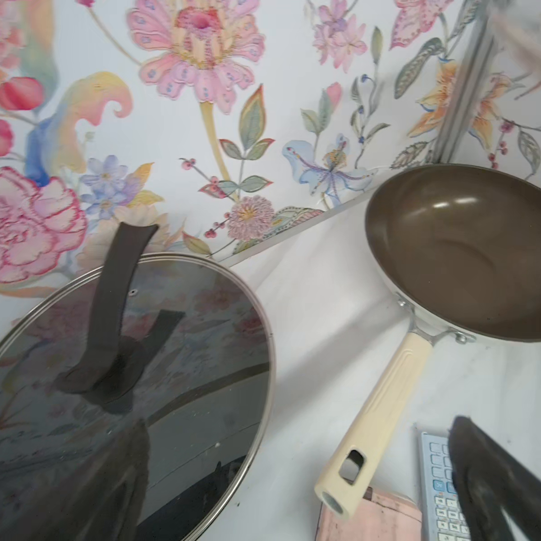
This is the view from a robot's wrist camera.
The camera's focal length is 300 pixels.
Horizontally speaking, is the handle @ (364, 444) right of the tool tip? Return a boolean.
true
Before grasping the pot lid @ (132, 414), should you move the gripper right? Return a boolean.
false
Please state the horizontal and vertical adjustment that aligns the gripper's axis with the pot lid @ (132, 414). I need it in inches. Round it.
You'd move 6 in left and 7 in down.
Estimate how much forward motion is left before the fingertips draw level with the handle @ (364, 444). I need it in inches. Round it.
Looks like 3 in.
